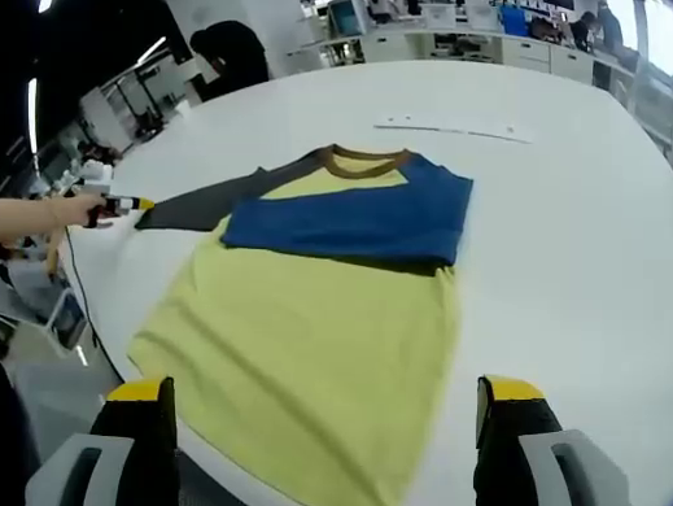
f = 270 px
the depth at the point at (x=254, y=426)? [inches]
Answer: 7.7 inches
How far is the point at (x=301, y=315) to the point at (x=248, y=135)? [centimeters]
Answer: 55.8 centimeters
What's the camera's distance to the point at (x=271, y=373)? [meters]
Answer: 0.220 meters
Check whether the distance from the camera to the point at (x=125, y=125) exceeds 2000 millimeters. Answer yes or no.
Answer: Yes
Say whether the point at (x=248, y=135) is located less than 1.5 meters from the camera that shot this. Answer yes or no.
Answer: Yes
